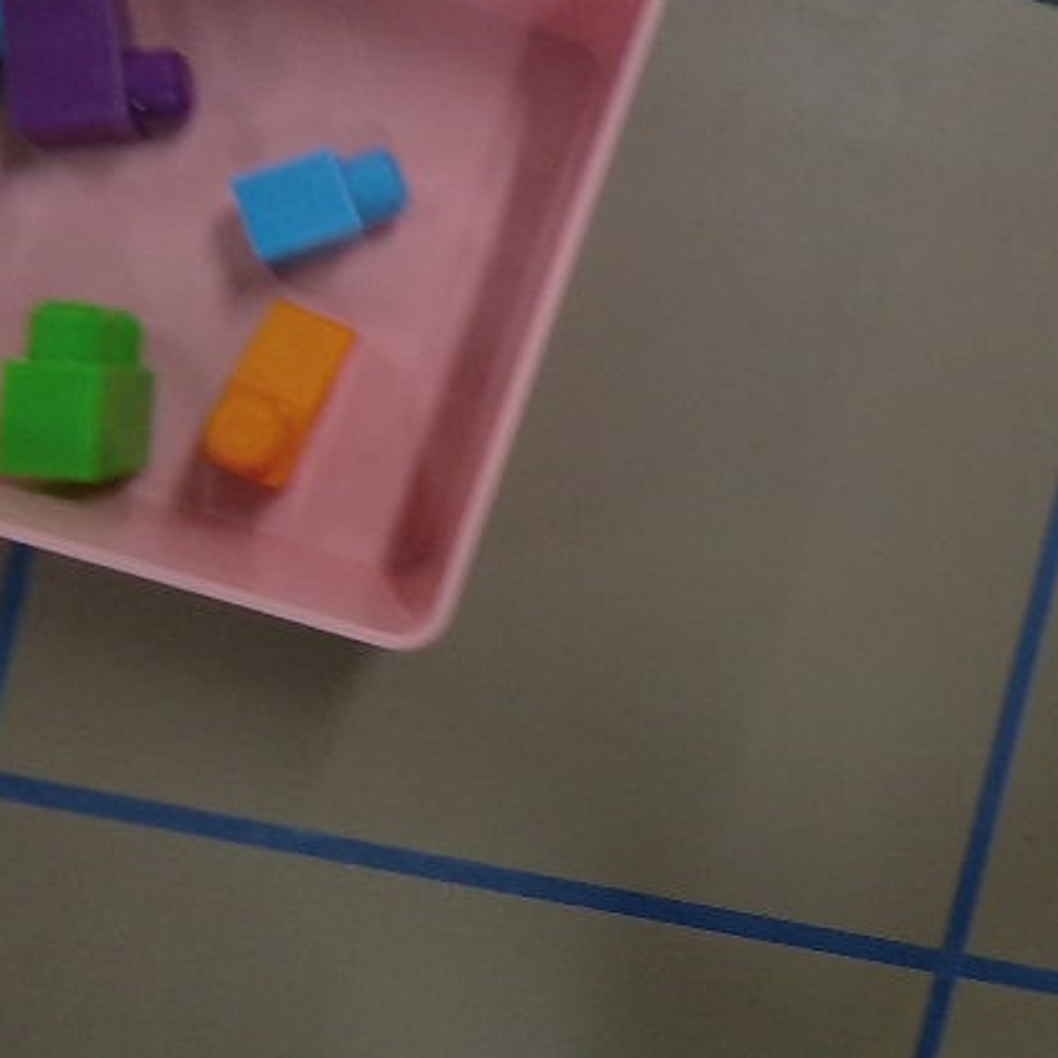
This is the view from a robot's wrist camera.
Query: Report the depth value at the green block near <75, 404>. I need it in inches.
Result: Roughly 15.3 in.
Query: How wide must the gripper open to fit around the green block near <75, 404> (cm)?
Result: Roughly 5.2 cm.
